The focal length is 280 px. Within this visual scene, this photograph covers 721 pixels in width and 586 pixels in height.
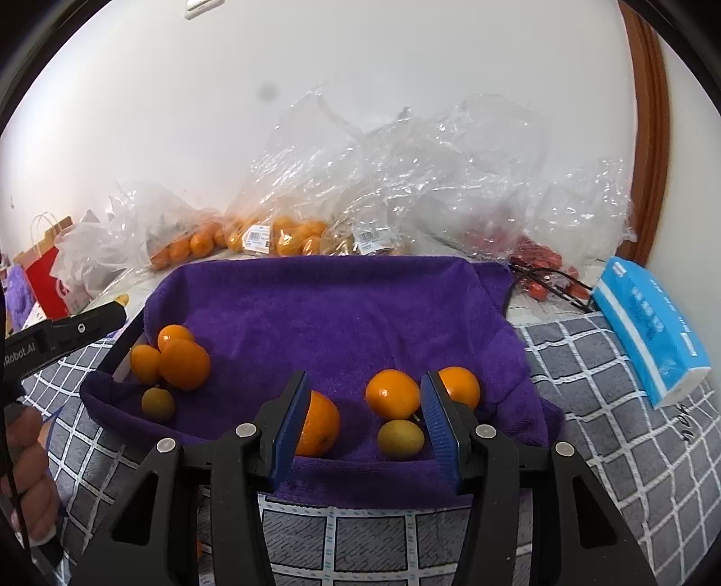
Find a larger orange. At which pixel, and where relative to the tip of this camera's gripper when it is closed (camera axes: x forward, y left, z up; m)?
(317, 428), offset (0.005, 0.026, -0.026)

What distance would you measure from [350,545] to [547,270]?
0.322 m

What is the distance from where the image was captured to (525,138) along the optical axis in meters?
0.173

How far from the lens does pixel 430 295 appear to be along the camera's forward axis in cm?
25.9

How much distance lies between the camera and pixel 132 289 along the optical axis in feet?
1.035

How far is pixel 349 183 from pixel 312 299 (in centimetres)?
16.8

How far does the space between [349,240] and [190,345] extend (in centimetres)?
21.1

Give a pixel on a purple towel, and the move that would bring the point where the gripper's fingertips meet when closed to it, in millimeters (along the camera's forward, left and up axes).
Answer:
(342,315), offset (120, 22, 29)

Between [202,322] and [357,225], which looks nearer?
[202,322]

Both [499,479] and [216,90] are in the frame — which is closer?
[499,479]

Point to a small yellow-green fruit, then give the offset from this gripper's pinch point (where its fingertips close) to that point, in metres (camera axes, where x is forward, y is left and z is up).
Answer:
[400,438], offset (0.006, -0.018, -0.033)

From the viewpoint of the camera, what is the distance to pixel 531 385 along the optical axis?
0.458 feet

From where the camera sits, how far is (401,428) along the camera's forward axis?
13.9 cm

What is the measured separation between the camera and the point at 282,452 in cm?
7.2

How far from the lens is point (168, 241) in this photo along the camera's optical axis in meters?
0.328

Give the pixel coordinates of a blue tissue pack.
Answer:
(649, 328)

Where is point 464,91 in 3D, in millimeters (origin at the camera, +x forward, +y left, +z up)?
(290, -141, 308)

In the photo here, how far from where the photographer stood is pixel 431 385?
104mm

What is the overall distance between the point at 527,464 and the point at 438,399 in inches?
1.60

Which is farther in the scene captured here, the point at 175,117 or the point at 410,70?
the point at 175,117

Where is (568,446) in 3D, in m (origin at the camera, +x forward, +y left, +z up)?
(0.060, -0.062, -0.042)
